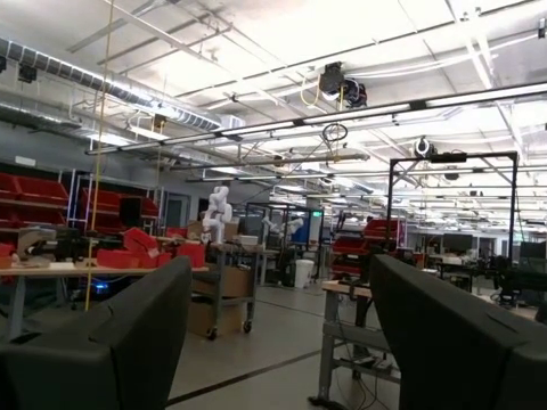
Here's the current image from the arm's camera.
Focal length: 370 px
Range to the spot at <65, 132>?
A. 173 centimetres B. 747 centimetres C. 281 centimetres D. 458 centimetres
D
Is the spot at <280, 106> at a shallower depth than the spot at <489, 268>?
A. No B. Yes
A
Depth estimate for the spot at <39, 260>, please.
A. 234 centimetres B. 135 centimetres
A
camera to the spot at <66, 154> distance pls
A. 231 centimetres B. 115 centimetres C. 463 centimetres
C
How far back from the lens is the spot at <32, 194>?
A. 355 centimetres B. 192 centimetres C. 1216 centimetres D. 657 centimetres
A
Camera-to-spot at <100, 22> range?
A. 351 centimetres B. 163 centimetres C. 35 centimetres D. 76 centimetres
A
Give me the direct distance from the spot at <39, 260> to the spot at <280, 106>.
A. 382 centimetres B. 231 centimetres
A
